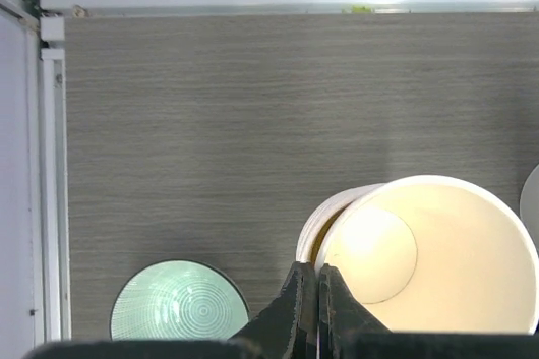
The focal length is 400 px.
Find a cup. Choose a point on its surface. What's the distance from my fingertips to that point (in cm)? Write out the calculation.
Where the fingertips would meet: at (316, 270), depth: about 14.9 cm
Cup: at (429, 250), depth: about 20.9 cm
Ahead = object depth - fingertip depth = 20.9 - 14.9 = 6.0 cm
Right of the fingertips: about 5.8 cm
Down from the fingertips: about -0.3 cm
Distance = sqrt(ahead^2 + right^2 + down^2) = sqrt(6.0^2 + 5.8^2 + (-0.3)^2) = 8.4 cm
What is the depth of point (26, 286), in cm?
41.4
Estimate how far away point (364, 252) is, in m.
0.219
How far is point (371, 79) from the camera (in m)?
0.357
